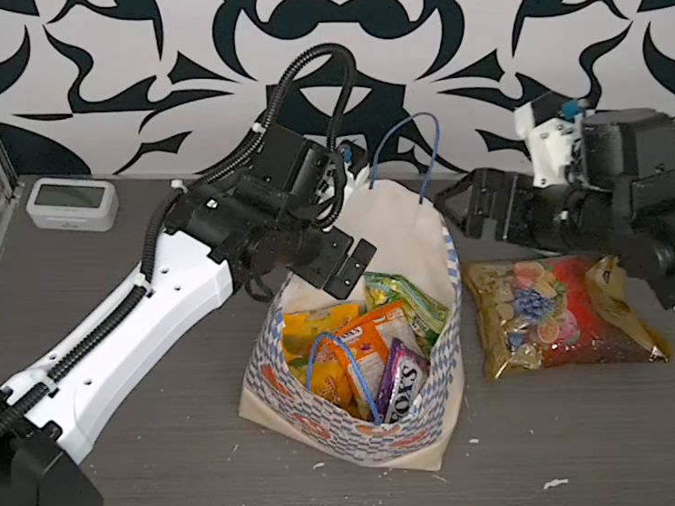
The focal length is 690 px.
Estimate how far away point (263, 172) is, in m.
0.605
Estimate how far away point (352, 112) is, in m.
1.173
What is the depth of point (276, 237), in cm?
58.0
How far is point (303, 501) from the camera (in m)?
0.874
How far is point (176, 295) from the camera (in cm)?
51.3
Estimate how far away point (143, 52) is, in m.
1.081
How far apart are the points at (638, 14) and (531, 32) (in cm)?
15.7
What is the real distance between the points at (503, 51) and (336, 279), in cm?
58.1
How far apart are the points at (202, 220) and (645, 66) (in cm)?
88.6
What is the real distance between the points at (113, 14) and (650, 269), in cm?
83.6
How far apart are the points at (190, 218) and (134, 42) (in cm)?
61.8
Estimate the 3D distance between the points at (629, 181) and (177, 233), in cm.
35.3
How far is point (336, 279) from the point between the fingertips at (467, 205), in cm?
16.2
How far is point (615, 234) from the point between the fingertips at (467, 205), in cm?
21.3
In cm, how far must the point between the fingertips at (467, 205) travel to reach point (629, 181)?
21.9
